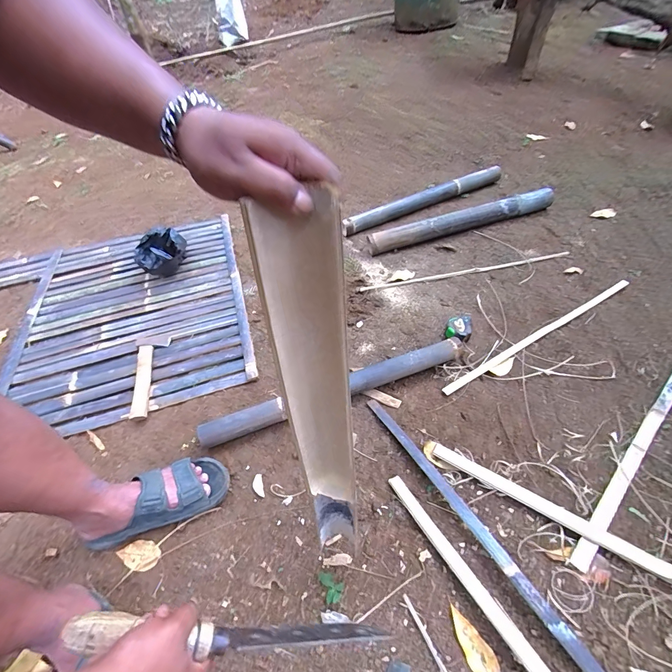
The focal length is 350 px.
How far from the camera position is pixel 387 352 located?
0.963 m

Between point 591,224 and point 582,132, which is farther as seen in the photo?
point 582,132

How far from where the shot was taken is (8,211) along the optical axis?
1.685 metres

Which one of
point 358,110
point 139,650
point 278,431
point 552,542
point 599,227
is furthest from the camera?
point 358,110

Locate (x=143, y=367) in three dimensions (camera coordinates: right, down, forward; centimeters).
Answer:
(-52.9, 8.6, 97.2)

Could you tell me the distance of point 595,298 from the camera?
101.2 cm

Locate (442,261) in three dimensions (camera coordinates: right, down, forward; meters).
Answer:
(0.353, -0.246, 1.177)

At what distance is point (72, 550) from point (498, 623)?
79.1 cm

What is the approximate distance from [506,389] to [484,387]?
2.03 inches

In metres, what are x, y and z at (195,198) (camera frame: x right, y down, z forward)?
(-0.658, -0.644, 1.659)

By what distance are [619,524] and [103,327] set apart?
1.383m

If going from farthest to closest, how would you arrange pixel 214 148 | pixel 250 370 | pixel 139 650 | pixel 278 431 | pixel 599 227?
1. pixel 599 227
2. pixel 250 370
3. pixel 278 431
4. pixel 139 650
5. pixel 214 148

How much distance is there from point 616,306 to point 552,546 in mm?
709

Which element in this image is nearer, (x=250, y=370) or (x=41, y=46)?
(x=41, y=46)

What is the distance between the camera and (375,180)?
163.1 centimetres

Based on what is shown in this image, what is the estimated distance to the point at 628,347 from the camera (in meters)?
0.905

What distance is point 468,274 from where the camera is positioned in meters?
1.146

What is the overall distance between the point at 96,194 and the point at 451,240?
1.729 meters

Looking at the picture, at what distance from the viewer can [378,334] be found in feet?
3.301

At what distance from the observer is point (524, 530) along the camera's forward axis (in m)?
0.653

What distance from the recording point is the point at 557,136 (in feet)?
5.425

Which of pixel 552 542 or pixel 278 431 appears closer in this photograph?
pixel 552 542

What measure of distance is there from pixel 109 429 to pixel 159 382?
0.510ft
